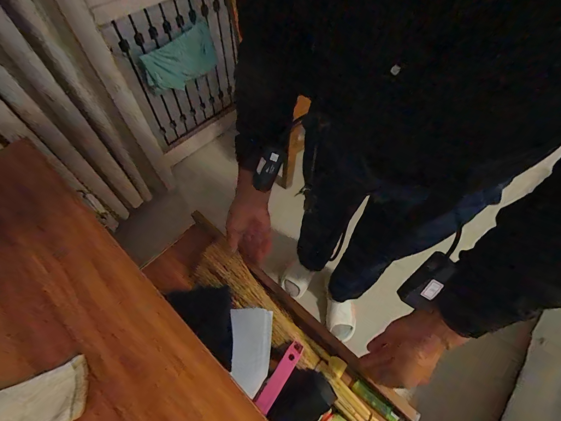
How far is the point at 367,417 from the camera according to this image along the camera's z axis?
0.43 m

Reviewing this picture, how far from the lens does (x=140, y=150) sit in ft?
3.81

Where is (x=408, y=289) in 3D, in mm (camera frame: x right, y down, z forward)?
(153, 95, 334)

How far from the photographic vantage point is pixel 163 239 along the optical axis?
1349 mm

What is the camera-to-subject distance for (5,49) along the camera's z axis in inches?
24.31

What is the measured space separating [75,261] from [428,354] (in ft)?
1.84

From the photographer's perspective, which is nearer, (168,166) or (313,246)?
(313,246)

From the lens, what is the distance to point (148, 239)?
1277mm

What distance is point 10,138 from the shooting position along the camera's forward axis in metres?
0.70

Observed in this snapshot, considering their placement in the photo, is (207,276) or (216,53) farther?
(216,53)

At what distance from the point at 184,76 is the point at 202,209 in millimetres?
662

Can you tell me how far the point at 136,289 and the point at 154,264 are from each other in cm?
11.3

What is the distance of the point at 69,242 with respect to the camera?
20.51 inches

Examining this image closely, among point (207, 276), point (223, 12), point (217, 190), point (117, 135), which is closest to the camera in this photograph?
point (207, 276)

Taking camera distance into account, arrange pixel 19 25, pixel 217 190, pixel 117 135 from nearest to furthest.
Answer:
pixel 19 25, pixel 117 135, pixel 217 190

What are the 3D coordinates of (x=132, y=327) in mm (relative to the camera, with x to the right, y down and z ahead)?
(-218, 172, 412)

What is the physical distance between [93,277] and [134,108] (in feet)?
2.75

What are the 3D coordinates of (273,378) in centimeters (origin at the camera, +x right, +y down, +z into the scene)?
(-1.1, 26.0, 43.1)

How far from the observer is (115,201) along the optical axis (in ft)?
3.62

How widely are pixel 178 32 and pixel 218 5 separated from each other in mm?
227

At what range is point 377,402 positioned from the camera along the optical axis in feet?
1.50

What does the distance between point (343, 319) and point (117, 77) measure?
116.6 centimetres

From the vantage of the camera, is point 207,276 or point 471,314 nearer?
point 471,314
